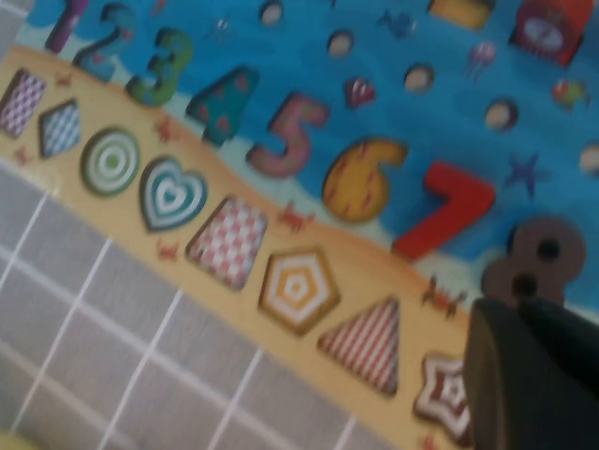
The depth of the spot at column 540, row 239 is 20.8cm.
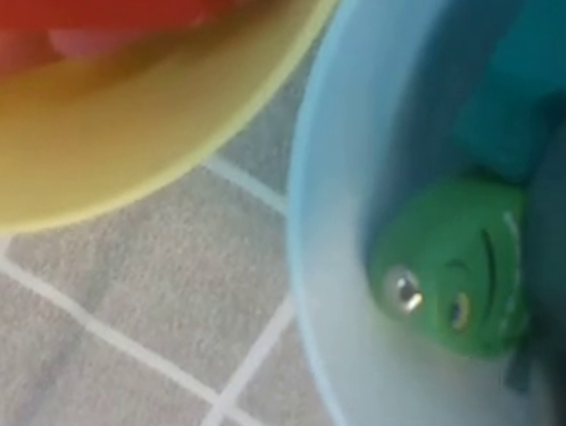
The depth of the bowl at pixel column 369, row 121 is 15.2cm.
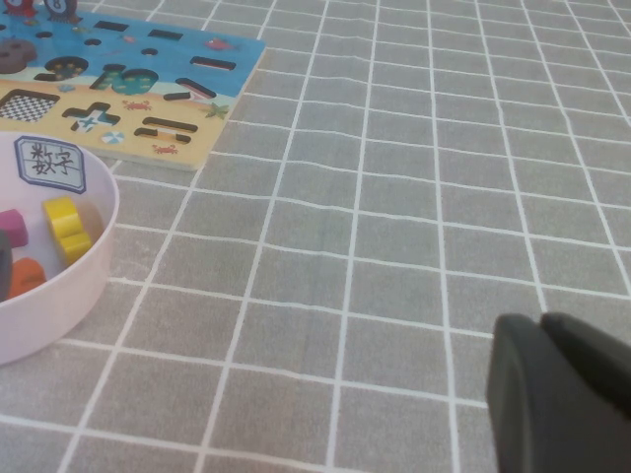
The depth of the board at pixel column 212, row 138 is 36.7cm.
